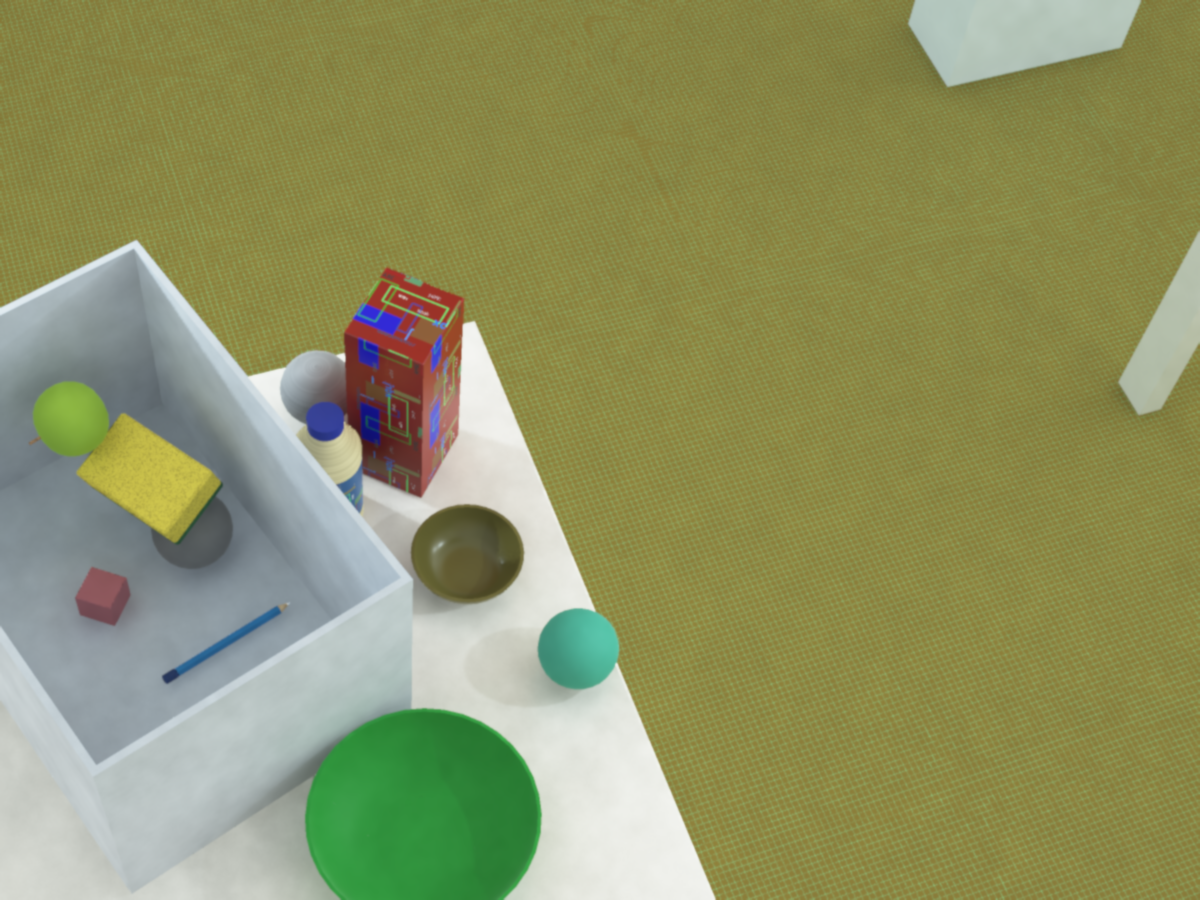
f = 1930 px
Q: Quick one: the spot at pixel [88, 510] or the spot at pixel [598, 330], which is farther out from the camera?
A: The spot at pixel [598, 330].
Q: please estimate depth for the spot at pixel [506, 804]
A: Roughly 1.52 metres.
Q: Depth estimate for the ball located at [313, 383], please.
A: Roughly 1.67 metres.
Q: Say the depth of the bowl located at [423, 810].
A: Roughly 1.53 metres.
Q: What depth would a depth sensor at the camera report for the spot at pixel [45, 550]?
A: Roughly 1.62 metres.
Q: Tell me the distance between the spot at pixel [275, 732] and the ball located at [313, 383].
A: Roughly 0.36 metres.
